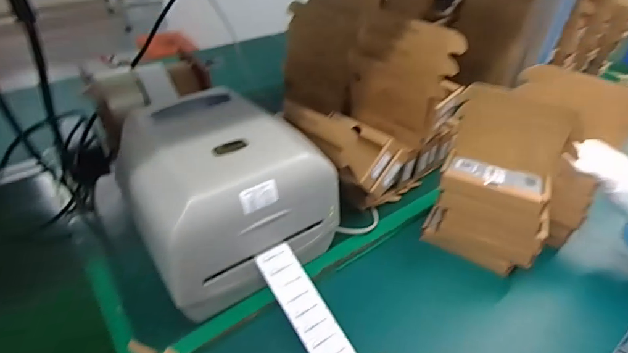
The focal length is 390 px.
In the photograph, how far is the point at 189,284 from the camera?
420 mm

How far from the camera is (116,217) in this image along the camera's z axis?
2.068 ft

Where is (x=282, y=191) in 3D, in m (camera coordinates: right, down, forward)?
(-0.034, 0.017, 0.429)

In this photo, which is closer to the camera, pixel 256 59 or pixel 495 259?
pixel 495 259

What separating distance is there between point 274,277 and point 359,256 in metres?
0.165

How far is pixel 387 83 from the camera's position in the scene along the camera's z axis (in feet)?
1.806

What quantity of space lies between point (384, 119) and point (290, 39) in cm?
21.2

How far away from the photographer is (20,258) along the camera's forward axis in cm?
71.1

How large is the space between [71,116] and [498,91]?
709 mm

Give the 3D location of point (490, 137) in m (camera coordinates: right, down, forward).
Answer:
(0.243, -0.053, 0.534)

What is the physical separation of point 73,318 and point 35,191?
31.4 cm

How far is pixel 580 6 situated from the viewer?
79.5 centimetres

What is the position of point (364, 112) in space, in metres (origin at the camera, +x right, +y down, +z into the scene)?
(0.080, -0.101, 0.617)

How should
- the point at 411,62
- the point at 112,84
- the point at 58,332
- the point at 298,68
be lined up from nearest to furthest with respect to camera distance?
1. the point at 411,62
2. the point at 112,84
3. the point at 298,68
4. the point at 58,332

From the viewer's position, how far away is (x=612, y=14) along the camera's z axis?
86.6cm

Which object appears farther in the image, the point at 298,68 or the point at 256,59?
the point at 256,59

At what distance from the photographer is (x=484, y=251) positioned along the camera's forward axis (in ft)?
1.807

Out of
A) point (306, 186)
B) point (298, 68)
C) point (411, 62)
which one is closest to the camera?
point (306, 186)

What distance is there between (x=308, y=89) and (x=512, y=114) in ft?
1.070

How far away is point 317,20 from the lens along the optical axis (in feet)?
2.077

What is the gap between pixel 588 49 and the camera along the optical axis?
0.910m

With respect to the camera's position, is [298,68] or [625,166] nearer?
[625,166]

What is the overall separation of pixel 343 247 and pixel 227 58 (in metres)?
0.405
